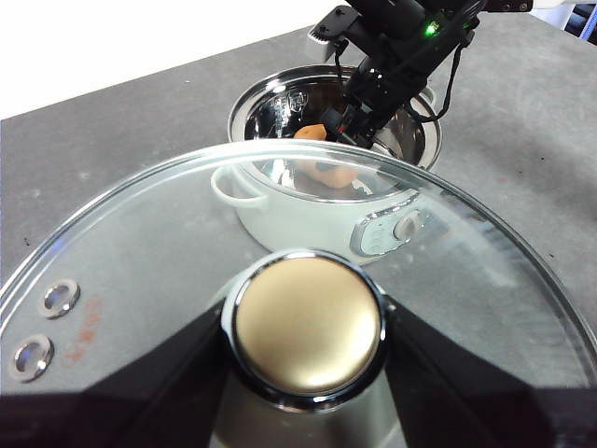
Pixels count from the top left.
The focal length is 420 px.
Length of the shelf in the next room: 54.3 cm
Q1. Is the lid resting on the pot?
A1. No, it's held up in front.

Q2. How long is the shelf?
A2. The shelf is 54.3 cm long.

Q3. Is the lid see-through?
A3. Yes, the lid is made of clear glass.

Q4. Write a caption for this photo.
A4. A glass lid is held up while a black robot gripper reaches into a white pot on a grey surface.

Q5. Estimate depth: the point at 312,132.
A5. 0.461 m from the camera.

